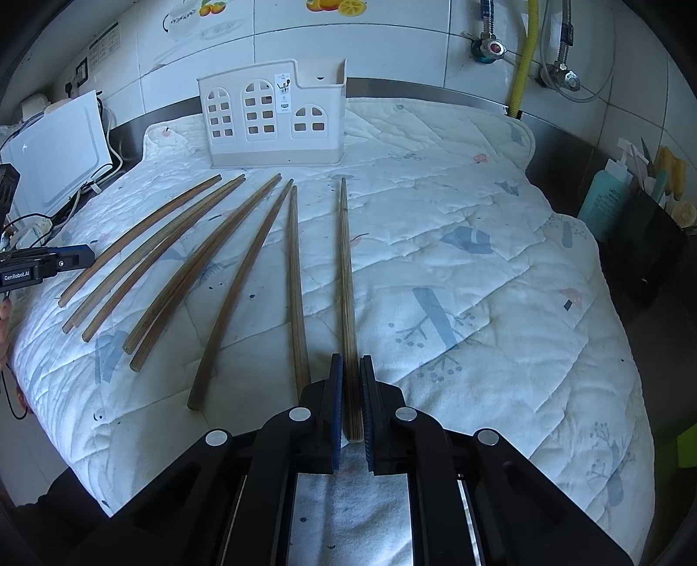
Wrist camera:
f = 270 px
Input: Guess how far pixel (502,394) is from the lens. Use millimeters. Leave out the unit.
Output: 114
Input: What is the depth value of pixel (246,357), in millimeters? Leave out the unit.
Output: 129
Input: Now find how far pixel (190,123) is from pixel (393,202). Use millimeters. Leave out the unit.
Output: 469
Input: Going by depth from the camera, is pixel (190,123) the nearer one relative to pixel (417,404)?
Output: no
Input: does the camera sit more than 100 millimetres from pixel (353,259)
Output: yes
